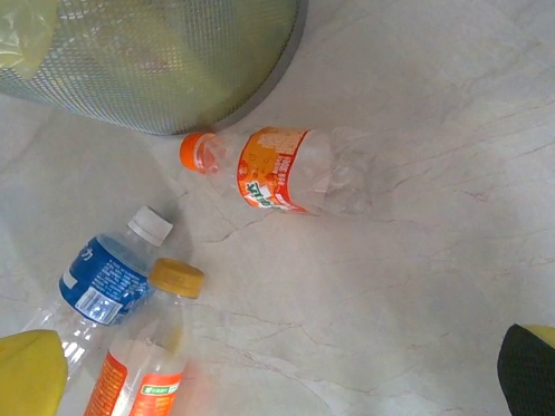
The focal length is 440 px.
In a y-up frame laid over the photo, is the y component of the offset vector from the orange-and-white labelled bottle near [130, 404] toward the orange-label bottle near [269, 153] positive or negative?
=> positive
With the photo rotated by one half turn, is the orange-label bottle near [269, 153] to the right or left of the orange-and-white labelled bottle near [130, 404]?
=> left
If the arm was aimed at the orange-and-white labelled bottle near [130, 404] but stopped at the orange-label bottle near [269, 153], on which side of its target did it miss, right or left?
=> right
